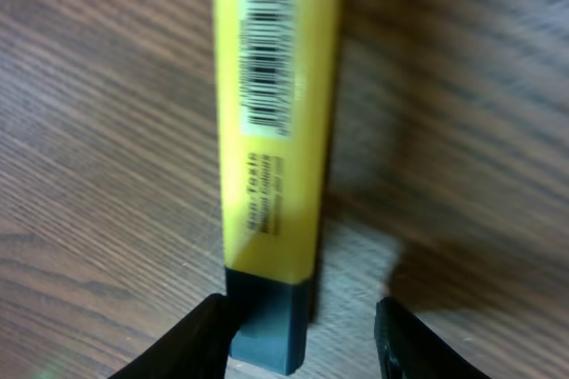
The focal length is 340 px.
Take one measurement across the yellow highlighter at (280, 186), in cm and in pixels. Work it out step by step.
True size ~ 2.5 cm
Endpoints: (221, 186), (321, 186)
Size in pixels = 321 - 221 = 100 px
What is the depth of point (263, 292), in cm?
9.2
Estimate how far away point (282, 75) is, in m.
0.071
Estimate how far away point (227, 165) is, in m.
0.082
